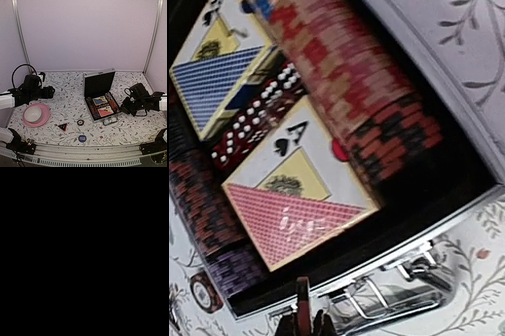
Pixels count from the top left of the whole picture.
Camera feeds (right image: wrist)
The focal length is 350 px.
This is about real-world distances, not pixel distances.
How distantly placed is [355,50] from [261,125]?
0.267 ft

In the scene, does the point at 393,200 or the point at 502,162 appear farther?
the point at 393,200

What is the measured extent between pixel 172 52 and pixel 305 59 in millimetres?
135

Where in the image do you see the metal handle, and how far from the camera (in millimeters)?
(383,300), 183 millimeters

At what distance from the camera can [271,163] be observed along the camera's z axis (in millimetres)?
186

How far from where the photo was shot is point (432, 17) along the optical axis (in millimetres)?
148

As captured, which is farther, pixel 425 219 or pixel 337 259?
pixel 337 259

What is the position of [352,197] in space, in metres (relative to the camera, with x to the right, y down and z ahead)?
(0.007, 0.014, 0.162)

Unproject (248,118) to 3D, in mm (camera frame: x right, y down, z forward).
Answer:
(-51, -29, 198)

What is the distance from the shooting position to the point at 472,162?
12.2cm

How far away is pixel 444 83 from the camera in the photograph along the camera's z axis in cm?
12.5

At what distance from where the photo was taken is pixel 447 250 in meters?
0.167

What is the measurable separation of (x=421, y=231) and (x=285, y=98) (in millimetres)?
95

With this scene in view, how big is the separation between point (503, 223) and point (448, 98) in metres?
0.068

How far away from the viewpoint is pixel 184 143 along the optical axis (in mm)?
221

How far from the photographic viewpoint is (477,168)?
4.77 inches

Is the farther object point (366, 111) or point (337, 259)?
point (337, 259)

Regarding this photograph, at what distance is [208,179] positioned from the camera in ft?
0.718
